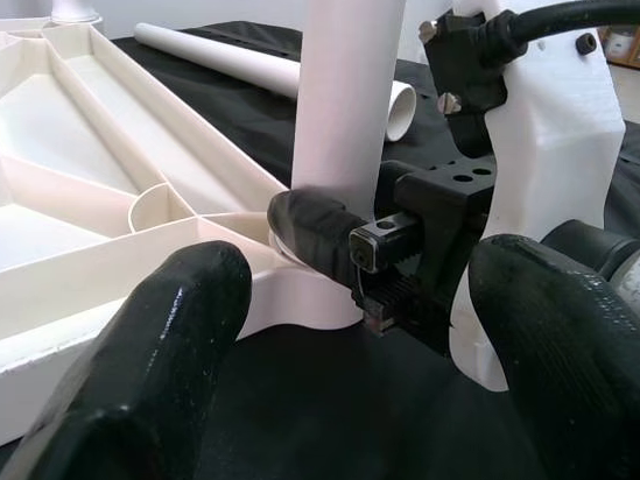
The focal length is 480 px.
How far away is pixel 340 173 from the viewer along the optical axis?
16.9 centimetres

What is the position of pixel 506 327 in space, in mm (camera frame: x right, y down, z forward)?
(33, 16, 85)

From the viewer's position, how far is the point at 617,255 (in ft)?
0.365

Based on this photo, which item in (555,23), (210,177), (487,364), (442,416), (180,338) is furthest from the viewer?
(210,177)

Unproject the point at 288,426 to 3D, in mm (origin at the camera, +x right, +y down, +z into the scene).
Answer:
(-11, 69, 177)

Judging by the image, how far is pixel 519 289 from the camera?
3.22 inches

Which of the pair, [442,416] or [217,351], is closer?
[217,351]

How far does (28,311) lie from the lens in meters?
0.172

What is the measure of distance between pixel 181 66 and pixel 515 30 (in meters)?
0.439

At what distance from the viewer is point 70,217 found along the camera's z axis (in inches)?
9.43

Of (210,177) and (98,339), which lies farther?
(210,177)

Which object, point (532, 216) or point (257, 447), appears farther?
point (257, 447)

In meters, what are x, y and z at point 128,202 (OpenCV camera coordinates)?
(-0.090, -0.018, 0.223)

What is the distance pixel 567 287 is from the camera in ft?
0.236

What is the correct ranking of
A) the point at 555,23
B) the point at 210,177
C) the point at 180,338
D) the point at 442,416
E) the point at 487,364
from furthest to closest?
1. the point at 210,177
2. the point at 442,416
3. the point at 487,364
4. the point at 555,23
5. the point at 180,338

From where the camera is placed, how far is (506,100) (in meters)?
0.108

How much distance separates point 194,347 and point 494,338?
0.056m

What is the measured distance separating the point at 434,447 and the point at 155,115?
289 mm

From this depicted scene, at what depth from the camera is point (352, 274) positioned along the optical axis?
0.496 feet

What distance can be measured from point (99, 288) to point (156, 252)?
25mm

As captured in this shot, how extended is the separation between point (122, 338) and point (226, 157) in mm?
219

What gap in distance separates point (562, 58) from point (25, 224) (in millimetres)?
244

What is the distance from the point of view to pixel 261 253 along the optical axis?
0.189 m
